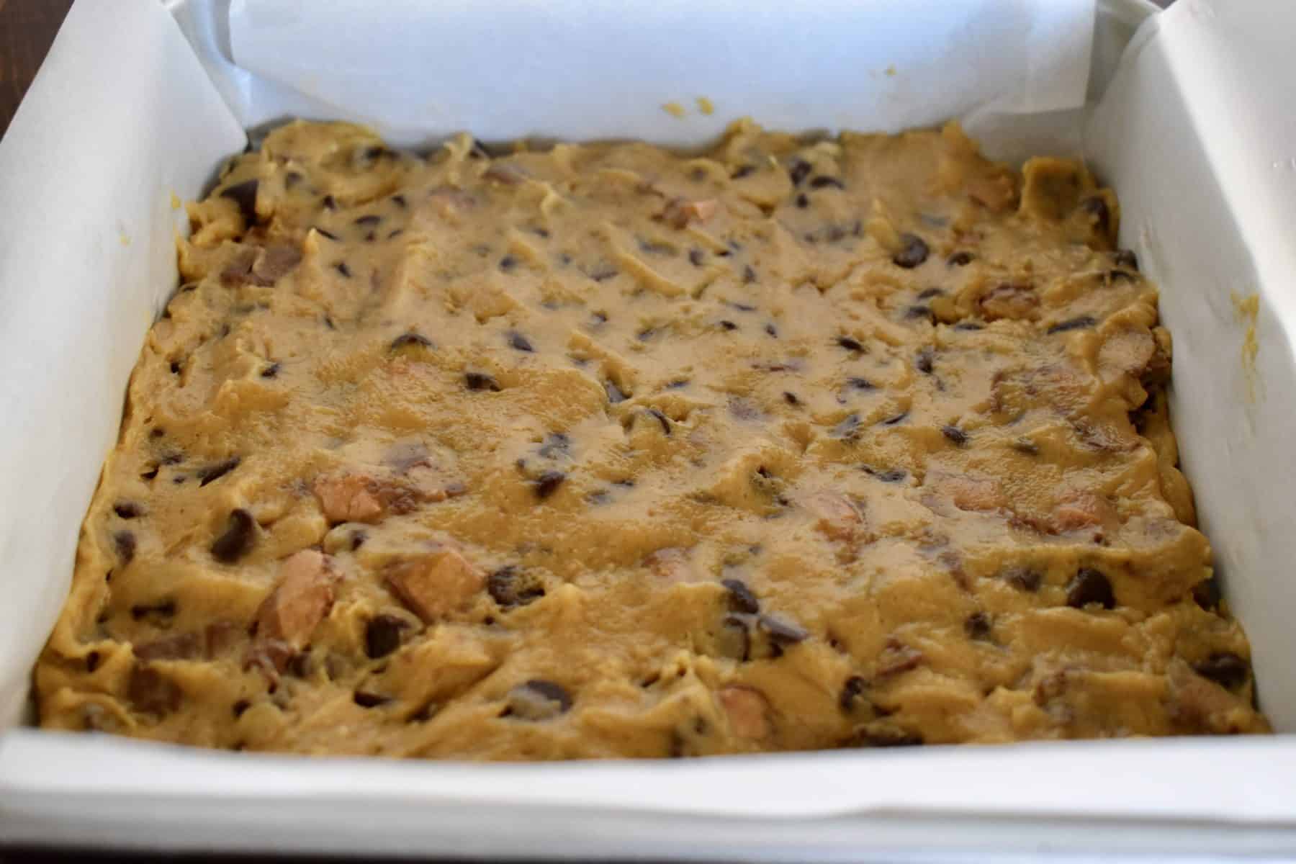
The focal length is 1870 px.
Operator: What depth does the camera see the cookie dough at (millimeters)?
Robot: Measured from the camera, the cookie dough is 364mm away.
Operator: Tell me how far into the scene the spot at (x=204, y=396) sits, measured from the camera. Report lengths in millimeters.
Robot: The distance from the camera to the spot at (x=204, y=396) is 373mm.
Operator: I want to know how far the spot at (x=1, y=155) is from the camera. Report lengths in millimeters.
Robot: The estimated depth of the spot at (x=1, y=155) from the camera is 355mm.
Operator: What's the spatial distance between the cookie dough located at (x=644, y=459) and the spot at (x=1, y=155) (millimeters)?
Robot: The spot at (x=1, y=155) lies at a distance from the cookie dough located at (x=644, y=459) of about 136mm.
